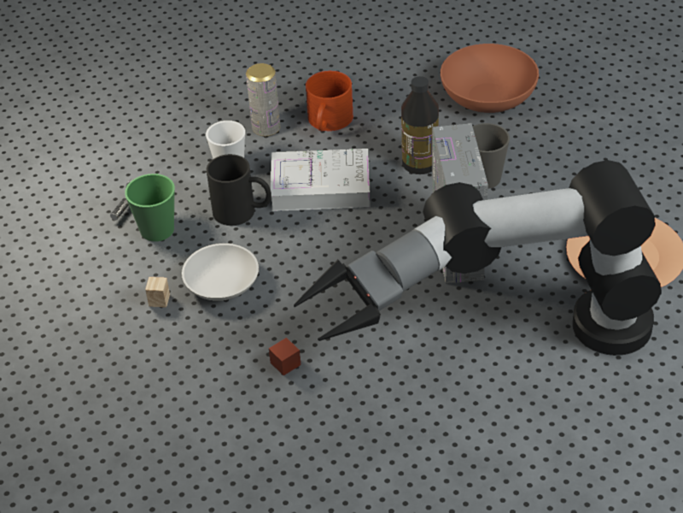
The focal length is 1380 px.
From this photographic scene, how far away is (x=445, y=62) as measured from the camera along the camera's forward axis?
2615 millimetres

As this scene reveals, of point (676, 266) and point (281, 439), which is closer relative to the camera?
point (281, 439)

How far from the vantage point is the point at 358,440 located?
205.1 centimetres

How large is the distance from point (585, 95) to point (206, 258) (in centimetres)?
81.1

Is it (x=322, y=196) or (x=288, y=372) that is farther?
(x=322, y=196)

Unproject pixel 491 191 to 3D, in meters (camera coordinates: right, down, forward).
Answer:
(0.264, -0.114, 2.433)

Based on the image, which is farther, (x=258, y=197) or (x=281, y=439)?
(x=258, y=197)

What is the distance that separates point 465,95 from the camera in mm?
2625

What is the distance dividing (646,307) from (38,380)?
947 mm

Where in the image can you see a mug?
(233,190)

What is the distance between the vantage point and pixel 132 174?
8.228 ft

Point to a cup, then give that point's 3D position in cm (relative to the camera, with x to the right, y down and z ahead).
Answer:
(226, 138), at (-20.7, -21.2, 249.1)

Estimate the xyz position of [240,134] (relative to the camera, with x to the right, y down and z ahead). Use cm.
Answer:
(-18.1, -21.8, 247.2)

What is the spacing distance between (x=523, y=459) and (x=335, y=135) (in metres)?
0.807

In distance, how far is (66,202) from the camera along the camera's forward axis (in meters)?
2.462

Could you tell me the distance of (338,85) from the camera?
259.7 centimetres

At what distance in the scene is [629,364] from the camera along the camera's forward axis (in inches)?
84.00

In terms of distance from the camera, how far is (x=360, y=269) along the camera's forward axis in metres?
2.042

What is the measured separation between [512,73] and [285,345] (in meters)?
0.813
